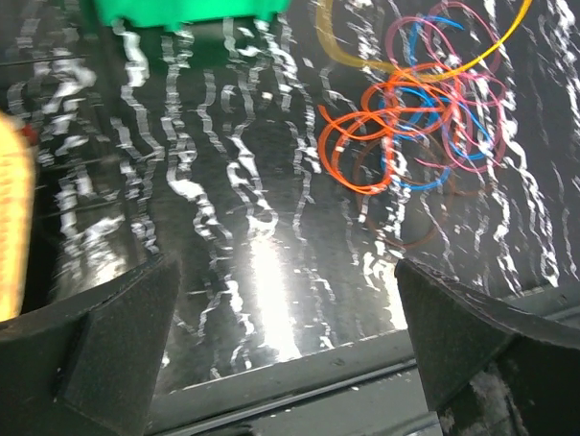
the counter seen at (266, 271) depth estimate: 14.0in
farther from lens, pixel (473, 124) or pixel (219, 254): pixel (473, 124)
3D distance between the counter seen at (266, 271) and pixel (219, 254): 1.9in
